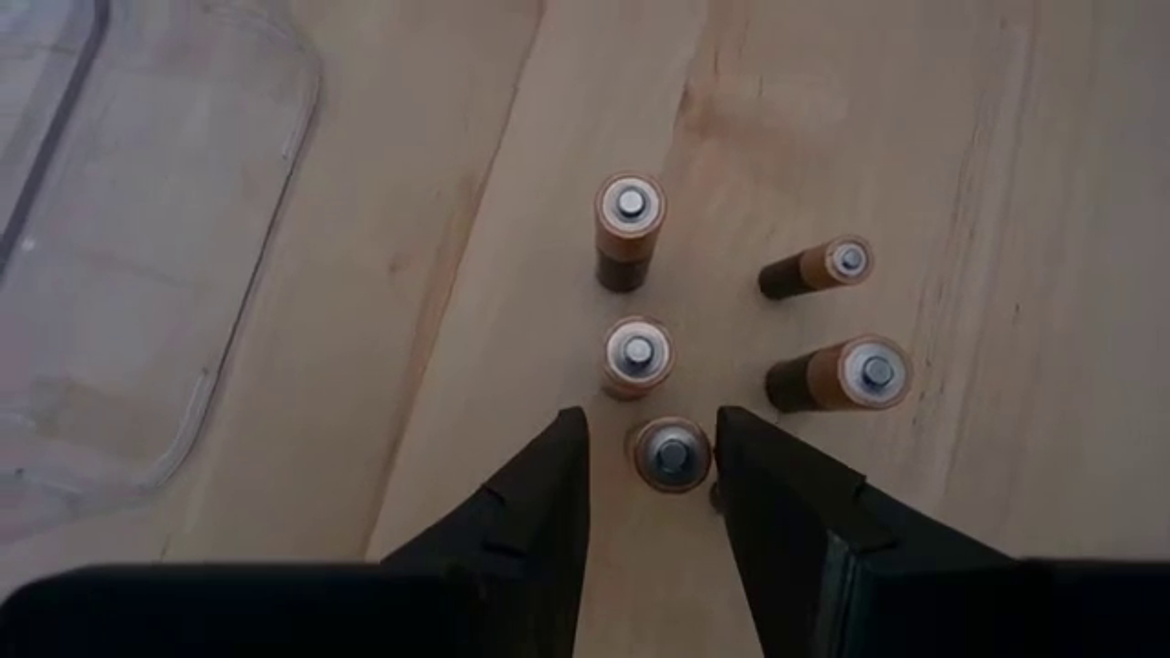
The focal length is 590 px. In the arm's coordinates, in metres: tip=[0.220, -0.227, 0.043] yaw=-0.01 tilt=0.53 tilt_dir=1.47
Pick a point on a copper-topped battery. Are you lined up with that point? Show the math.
Copper-topped battery: at (834, 264)
Spot straight below the gripper: (641, 437)
Offset right in the image: about 0.039 m
Offset up in the image: about 0.033 m
Image right, in the arm's axes = (cos(yaw), sin(yaw)) = (cos(-0.01), sin(-0.01)) = (1.000, -0.010)
Image up, in the arm's axes = (-sin(yaw), cos(yaw)) = (0.010, 1.000)
Move = offset right * image right + offset up * image up = 0.039 * (1.000, -0.010) + 0.033 * (0.010, 1.000) = (0.039, 0.033) m
New position = tip + move = (0.220, -0.227) + (0.039, 0.033) = (0.259, -0.194) m
Length of the move = sqrt(0.039^2 + 0.033^2) = 0.051 m
Lined up (within 0.02 m)? 0.051 >= 0.02, so no
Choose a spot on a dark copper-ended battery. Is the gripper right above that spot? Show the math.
Dark copper-ended battery: at (854, 373)
Spot straight below the gripper: (641, 437)
Offset right in the image: about 0.038 m
Offset up in the image: about 0.011 m
Image right, in the arm's axes = (cos(yaw), sin(yaw)) = (cos(-0.01), sin(-0.01)) = (1.000, -0.010)
Image up, in the arm's axes = (-sin(yaw), cos(yaw)) = (0.010, 1.000)
Move = offset right * image right + offset up * image up = 0.038 * (1.000, -0.010) + 0.011 * (0.010, 1.000) = (0.038, 0.011) m
New position = tip + move = (0.220, -0.227) + (0.038, 0.011) = (0.258, -0.216) m
Length of the move = sqrt(0.038^2 + 0.011^2) = 0.040 m
Lined up (within 0.02 m)? 0.040 >= 0.02, so no
